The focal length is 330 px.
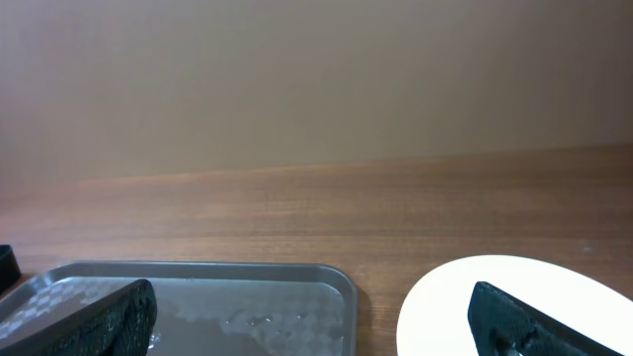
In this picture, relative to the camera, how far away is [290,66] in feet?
1.813

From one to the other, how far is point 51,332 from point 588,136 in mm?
713

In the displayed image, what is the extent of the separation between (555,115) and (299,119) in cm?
43.1

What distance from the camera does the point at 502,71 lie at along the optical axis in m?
0.520

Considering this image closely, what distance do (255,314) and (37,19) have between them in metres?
0.646

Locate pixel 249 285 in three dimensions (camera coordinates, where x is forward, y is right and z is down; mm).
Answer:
(359, -74, 119)

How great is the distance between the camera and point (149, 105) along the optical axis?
0.617 meters

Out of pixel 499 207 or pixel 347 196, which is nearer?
pixel 499 207

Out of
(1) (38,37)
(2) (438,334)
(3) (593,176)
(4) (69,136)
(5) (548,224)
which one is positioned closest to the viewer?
(2) (438,334)

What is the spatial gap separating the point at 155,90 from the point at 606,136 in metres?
0.793

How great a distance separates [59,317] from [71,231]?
0.715ft

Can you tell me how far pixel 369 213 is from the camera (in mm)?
463

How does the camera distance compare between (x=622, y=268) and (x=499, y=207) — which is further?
(x=499, y=207)

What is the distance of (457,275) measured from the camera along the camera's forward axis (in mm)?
304

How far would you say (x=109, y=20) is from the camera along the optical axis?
0.551 metres

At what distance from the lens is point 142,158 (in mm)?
676

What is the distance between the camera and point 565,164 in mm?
516

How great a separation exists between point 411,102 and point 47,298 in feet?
1.901

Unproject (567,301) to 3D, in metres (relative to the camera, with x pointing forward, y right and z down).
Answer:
(0.271, 0.208, 0.102)

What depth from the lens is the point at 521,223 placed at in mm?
403

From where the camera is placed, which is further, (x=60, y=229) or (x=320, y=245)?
(x=60, y=229)

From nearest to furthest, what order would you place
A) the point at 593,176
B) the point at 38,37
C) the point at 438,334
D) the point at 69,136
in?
the point at 438,334
the point at 593,176
the point at 38,37
the point at 69,136

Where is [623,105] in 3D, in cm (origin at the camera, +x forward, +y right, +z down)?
(52.4, 49.0, -11.6)
